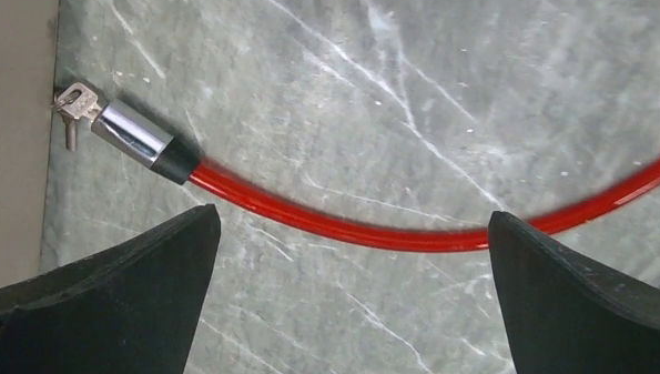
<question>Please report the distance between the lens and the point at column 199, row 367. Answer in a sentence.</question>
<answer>The z-distance from the camera to the point at column 199, row 367 is 42.4 cm.</answer>
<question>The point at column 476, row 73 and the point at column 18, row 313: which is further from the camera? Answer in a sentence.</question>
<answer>Comparing the point at column 476, row 73 with the point at column 18, row 313, the object at greater depth is the point at column 476, row 73.</answer>
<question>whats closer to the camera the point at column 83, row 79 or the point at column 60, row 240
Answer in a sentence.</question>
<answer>Between the point at column 60, row 240 and the point at column 83, row 79, the nearer to the camera turns out to be the point at column 83, row 79.</answer>
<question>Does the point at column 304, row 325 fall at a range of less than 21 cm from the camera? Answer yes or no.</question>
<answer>no</answer>
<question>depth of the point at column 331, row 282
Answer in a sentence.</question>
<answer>The camera is separated from the point at column 331, row 282 by 35.8 cm.</answer>
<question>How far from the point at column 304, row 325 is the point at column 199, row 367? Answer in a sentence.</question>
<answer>The point at column 199, row 367 and the point at column 304, row 325 are 10.9 cm apart.</answer>
